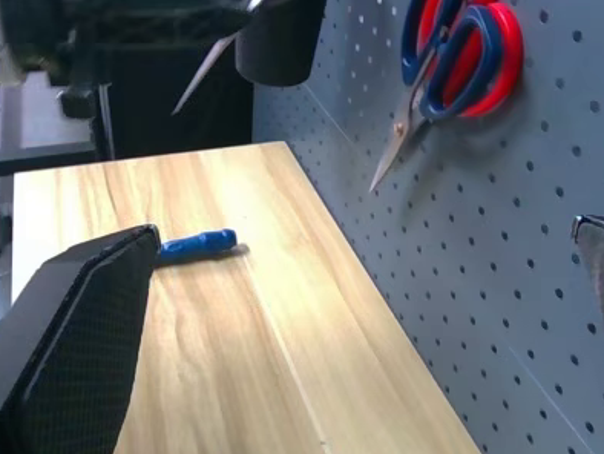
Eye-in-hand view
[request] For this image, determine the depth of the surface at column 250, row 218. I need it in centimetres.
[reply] ~58.5 centimetres
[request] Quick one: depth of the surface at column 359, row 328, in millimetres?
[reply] ~481 millimetres
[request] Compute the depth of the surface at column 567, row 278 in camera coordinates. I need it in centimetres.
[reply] ~29.6 centimetres
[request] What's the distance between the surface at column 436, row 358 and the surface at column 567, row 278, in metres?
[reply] ~0.162 metres
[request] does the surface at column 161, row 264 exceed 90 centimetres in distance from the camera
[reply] no
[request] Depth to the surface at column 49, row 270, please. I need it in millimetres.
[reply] ~81 millimetres
